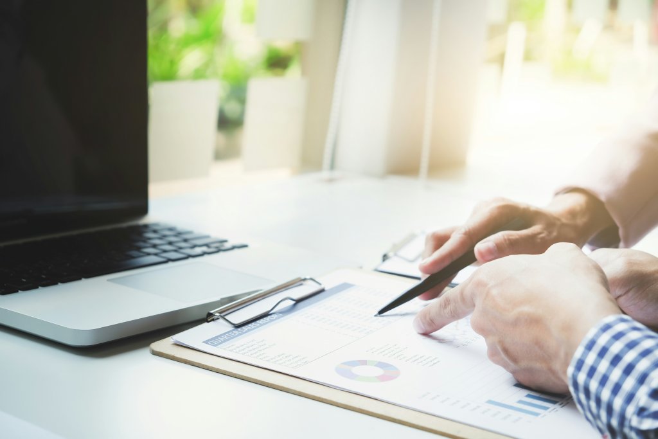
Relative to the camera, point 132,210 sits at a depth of 96.7 centimetres.
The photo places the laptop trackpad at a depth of 79.9 centimetres.
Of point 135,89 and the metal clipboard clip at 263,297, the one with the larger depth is point 135,89.
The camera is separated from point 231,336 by 71.6 centimetres.
